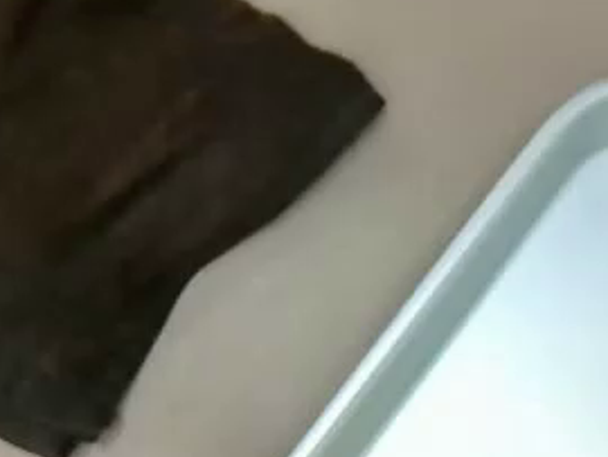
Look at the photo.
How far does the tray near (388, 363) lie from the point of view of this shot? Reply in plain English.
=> As far as I can tell, the tray near (388, 363) is 22.5cm from the camera.
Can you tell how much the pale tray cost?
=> No, I can't tell its price from a photo.
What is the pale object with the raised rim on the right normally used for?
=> Holding or carrying things.
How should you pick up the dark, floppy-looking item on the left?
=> I should pinch a raised fold or an edge of it and lift gently.
